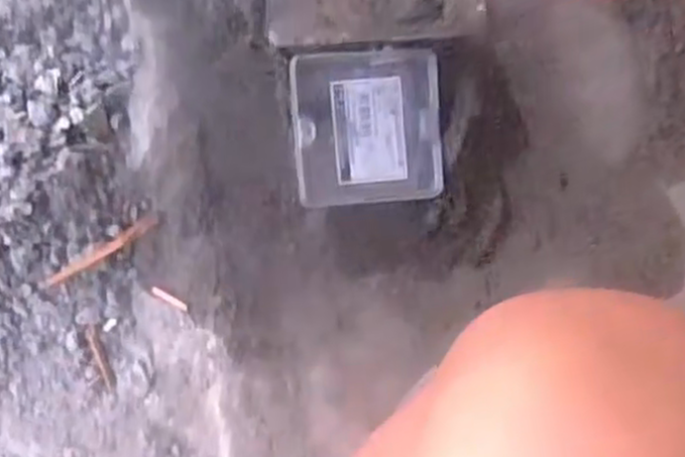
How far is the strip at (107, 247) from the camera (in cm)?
55.7
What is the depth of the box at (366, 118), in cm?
55.2
